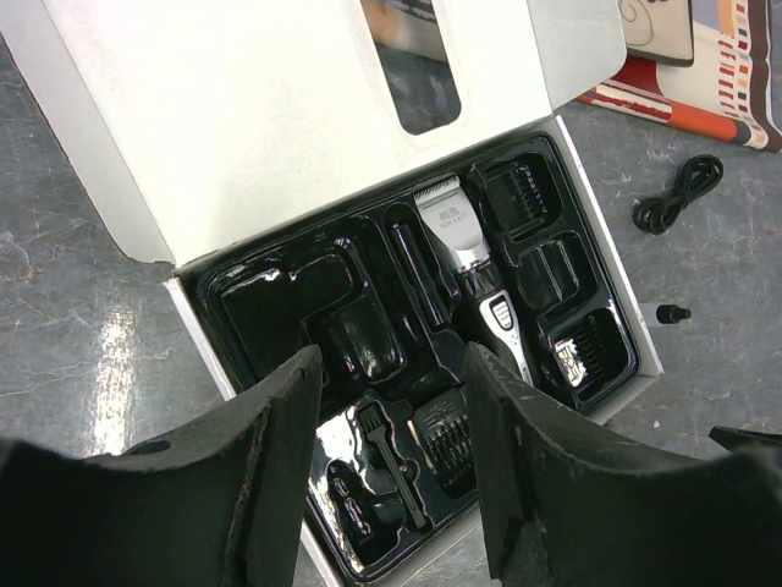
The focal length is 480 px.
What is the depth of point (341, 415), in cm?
26.5
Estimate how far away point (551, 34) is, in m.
0.30
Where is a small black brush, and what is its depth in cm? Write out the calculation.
Position in the image: (370, 418)
Edges: (365, 407), (419, 529)
Span in the image = √((419 - 365)² + (529 - 407)²) = 133 px
Real span ≈ 8.0 cm
Distance = focal length · real span / span in the image = 480 · 8.0 / 133 = 28.9 cm
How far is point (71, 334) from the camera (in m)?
0.26
